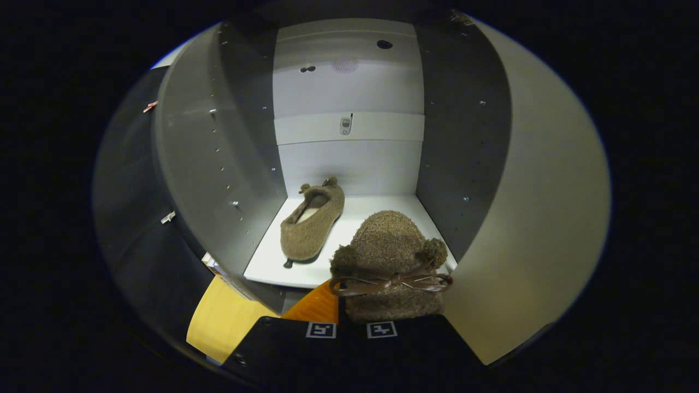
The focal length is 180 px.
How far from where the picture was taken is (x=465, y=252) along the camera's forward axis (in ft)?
0.710

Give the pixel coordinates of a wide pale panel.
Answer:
(535, 218)

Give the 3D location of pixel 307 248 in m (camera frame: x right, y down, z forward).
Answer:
(-0.067, 0.073, 0.243)

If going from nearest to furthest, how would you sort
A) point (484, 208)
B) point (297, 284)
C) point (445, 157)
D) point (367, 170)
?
1. point (484, 208)
2. point (297, 284)
3. point (445, 157)
4. point (367, 170)

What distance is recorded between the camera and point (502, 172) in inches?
5.55

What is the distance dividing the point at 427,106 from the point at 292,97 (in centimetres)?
29.5

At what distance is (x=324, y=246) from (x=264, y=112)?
0.335 metres

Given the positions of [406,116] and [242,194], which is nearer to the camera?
[242,194]

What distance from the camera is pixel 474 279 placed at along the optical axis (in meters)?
0.181

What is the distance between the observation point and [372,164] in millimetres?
419

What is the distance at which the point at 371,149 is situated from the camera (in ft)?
1.301

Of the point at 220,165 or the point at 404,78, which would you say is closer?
the point at 220,165

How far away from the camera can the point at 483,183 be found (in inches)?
7.09

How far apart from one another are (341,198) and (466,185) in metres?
0.238

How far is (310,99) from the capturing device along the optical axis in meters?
0.323

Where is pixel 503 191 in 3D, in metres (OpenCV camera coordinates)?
(0.160, -0.014, 0.141)

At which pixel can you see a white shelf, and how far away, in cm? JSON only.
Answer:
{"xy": [267, 265], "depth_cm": 25.3}

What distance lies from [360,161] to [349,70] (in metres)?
0.253

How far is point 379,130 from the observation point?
1.207 feet
